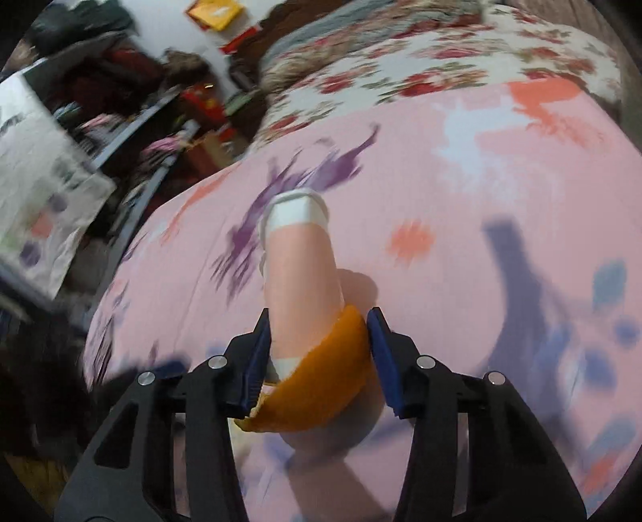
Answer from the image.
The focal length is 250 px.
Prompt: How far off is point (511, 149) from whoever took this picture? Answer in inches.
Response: about 6.1 inches

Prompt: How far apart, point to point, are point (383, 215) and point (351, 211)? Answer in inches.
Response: about 1.2 inches

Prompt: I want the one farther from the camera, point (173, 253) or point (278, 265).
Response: point (173, 253)

